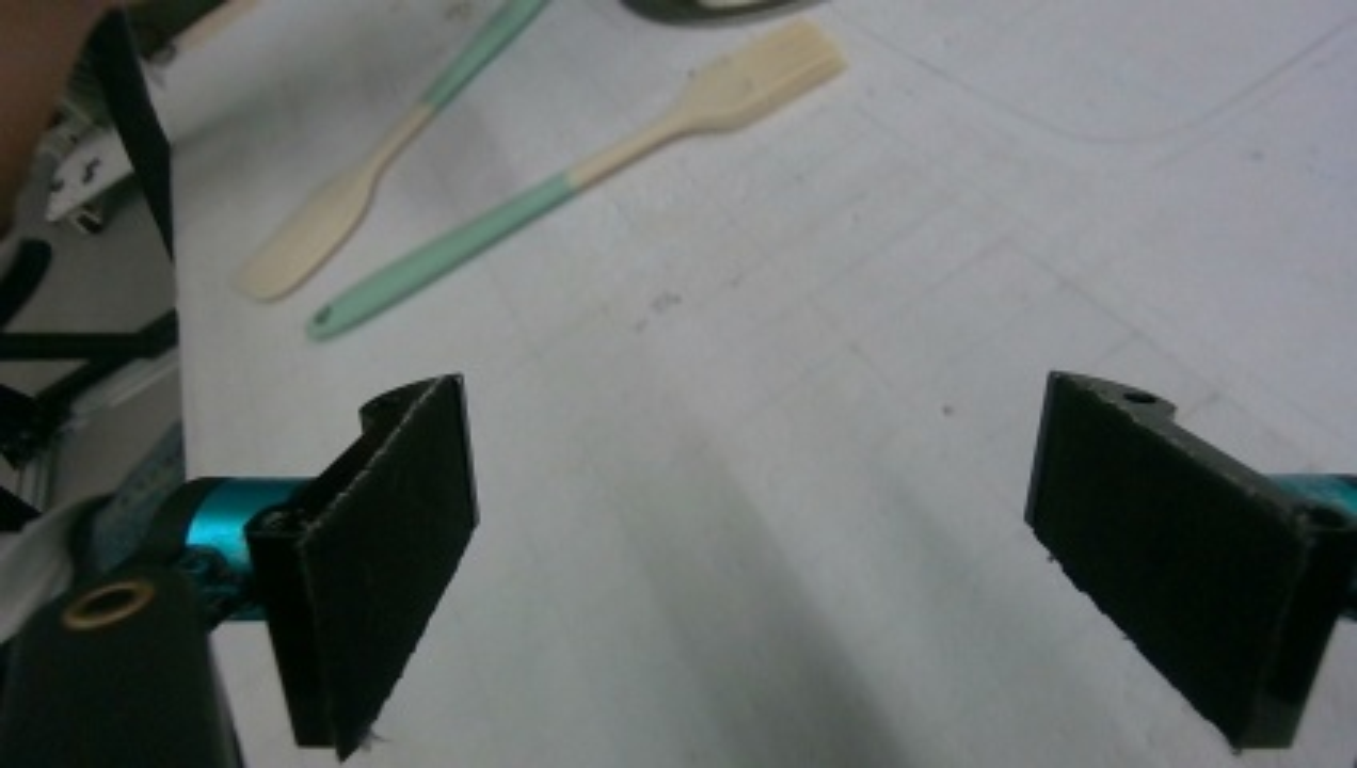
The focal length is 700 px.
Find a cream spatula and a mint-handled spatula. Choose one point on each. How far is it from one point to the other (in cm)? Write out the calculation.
Cream spatula: at (750, 81), depth ~ 22.8 cm
Mint-handled spatula: at (321, 222), depth ~ 28.0 cm
Difference across the image ~ 17.1 cm
Depth difference = 28.0 - 22.8 = 5.2 cm
Distance = sqrt(difference across the image**2 + depth difference**2) = sqrt(17.1**2 + 5.2**2) = 17.9 cm
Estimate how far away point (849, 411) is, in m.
0.165
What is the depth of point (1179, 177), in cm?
16.8
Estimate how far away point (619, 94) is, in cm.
26.1
